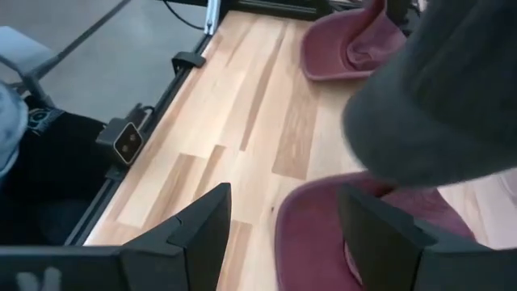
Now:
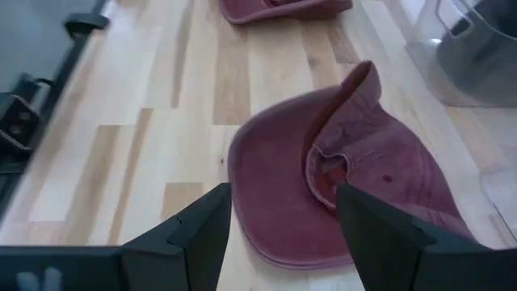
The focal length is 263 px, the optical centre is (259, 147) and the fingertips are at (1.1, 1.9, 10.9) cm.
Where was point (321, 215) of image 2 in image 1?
[351, 286]
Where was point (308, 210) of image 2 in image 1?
[340, 279]
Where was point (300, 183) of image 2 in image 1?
[338, 250]
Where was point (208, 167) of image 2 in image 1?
[259, 211]
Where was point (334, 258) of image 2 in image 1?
out of view
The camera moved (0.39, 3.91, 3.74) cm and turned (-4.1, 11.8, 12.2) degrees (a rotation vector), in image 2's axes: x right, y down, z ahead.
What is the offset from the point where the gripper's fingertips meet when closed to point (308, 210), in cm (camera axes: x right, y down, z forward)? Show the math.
Match in image 1: (340, 279)
Lens distortion: small
Without the rotation = (340, 279) rotated by (4.1, -11.8, -12.2) degrees = (304, 238)
Parallax in y = 238 - 210 = 28 px
Pixels from centre = 238 - 147 = 91 px
Depth = (focal length * move down - pixels from centre * move ahead) / parallax = (263 * 3.91 - 91 * 3.74) / 28 = (1028.33 - 340.34) / 28 = 687.99 / 28 = 24.6 cm
Right of the camera ≈ 4.7 cm
Down from the camera ≈ 6.0 cm
From the fingertips = (right, down, depth) - fingertips = (4.7, 6.0, 24.6) - (1.1, 1.9, 10.9) = (3.6, 4.1, 13.7) cm
Between the fingers? no
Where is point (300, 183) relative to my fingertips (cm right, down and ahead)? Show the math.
Match in image 1: (338, 250)
Lens distortion: small
Without the rotation = (338, 250) rotated by (4.1, -11.8, -12.2) degrees = (297, 213)
Parallax in y = 213 - 183 = 30 px
Pixels from centre = 213 - 147 = 66 px
Depth = (focal length * move down - pixels from centre * move ahead) / parallax = (263 * 3.91 - 66 * 3.74) / 30 = (1028.33 - 246.84) / 30 = 781.49 / 30 = 26.0 cm
Right of the camera = (x - centre x) * depth / focal length = (300 - 259) * 26.0 / 263 = 4.1 cm
Down from the camera = (y - centre y) * depth / focal length = (183 - 147) * 26.0 / 263 = 3.6 cm
From the fingertips = (right, down, depth) - fingertips = (4.1, 3.6, 26.0) - (1.1, 1.9, 10.9) = (3.0, 1.7, 15.1) cm
Between the fingers? no
